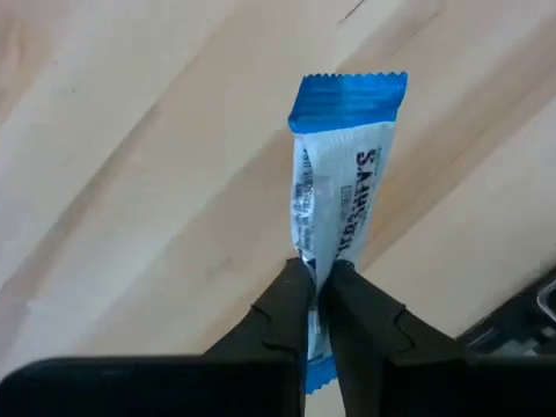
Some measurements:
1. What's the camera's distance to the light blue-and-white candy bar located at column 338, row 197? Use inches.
Roughly 4 inches.
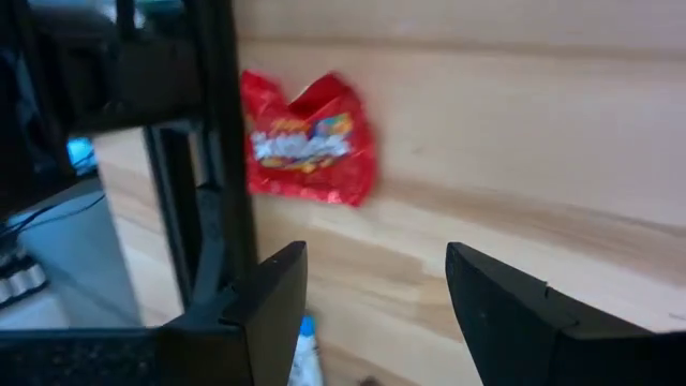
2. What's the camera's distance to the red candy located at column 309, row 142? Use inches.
Roughly 7 inches.
